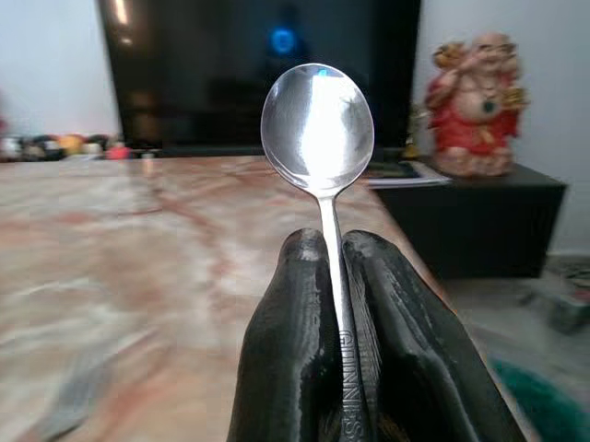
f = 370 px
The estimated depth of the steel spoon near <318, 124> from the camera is 132 millimeters.
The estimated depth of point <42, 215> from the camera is 477 millimeters.
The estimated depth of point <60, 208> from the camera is 501 millimeters.
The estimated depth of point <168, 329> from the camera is 263 millimeters.
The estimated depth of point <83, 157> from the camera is 1258 millimeters.
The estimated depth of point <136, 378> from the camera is 221 millimeters.
